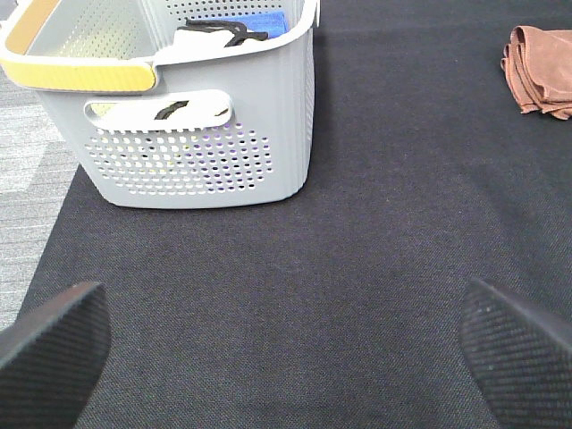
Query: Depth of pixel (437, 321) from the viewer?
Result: 370 mm
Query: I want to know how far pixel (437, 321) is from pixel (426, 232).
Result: 89 mm
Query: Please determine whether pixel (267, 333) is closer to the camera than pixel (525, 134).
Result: Yes
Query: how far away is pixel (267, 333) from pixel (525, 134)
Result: 365 mm
